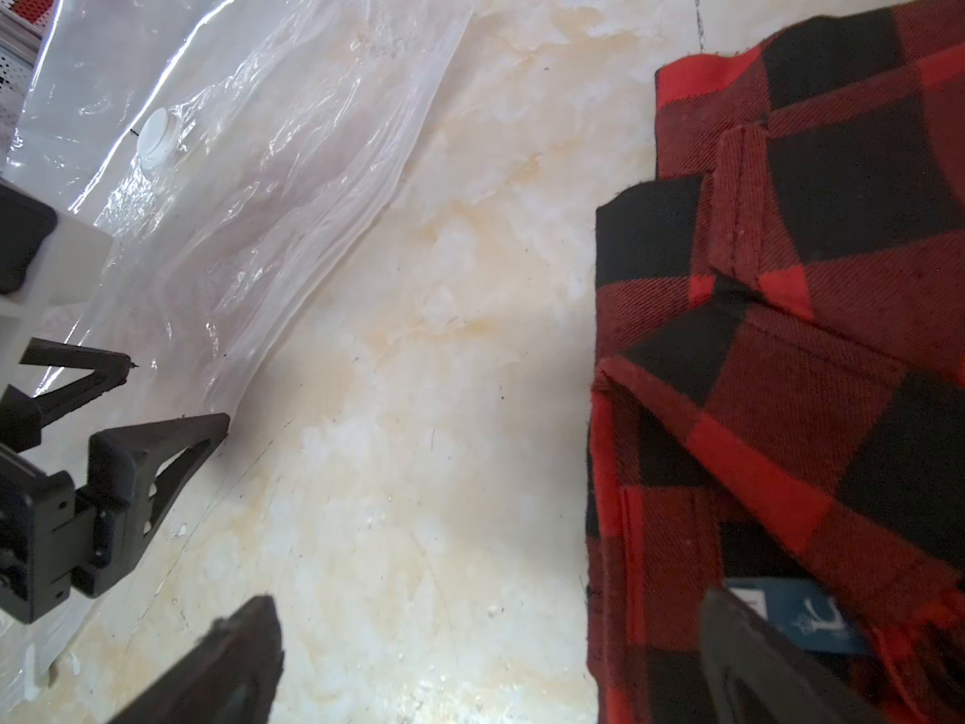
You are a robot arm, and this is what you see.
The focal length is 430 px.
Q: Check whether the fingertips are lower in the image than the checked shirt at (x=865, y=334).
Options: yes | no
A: yes
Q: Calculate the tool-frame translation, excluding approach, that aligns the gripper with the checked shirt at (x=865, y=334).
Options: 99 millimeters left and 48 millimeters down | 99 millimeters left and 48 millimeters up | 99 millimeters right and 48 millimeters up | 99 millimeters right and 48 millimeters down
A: 99 millimeters right and 48 millimeters up
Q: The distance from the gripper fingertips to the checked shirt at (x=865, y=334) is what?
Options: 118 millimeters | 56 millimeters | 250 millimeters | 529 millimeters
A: 118 millimeters
